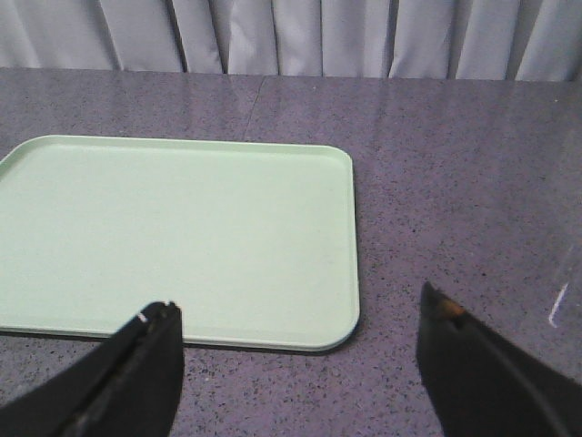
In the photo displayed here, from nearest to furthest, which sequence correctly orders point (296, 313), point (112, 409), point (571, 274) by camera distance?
point (112, 409) < point (296, 313) < point (571, 274)

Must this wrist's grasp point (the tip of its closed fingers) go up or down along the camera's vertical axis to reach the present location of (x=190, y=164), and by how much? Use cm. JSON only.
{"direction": "up", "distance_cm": 8.0}

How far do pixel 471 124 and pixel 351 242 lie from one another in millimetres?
288

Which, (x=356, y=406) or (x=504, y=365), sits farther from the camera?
(x=356, y=406)

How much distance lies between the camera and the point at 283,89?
0.665 metres

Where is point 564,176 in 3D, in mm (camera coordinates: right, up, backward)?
(291, 33, -476)

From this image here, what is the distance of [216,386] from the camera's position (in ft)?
0.958

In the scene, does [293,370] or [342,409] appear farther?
[293,370]

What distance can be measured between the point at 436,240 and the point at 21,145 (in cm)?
45.7

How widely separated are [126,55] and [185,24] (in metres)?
0.114

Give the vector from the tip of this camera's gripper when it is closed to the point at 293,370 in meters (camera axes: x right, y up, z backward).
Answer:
(0.000, -0.076, -0.184)

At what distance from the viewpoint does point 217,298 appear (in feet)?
1.137

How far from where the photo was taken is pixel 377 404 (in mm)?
281

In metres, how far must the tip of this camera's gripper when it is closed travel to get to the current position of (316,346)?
0.195

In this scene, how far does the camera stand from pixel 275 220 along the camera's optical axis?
417mm

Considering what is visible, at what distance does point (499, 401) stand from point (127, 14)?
28.79 inches

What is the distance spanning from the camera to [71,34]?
708 millimetres

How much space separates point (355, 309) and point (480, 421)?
242 millimetres

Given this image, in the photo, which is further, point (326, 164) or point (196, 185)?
point (326, 164)

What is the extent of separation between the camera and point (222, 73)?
72.6 cm

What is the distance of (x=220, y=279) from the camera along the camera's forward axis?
360mm

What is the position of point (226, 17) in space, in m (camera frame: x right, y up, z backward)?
(-0.092, 0.287, -0.680)

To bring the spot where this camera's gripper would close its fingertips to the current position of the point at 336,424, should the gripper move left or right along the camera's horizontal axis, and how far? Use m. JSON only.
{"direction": "right", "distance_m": 0.026}

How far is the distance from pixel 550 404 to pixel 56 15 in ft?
2.641

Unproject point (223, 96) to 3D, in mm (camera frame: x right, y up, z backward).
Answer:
(-94, 162, -650)

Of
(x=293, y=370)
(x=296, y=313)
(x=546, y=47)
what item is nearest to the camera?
(x=293, y=370)

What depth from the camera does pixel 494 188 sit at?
46.0 cm
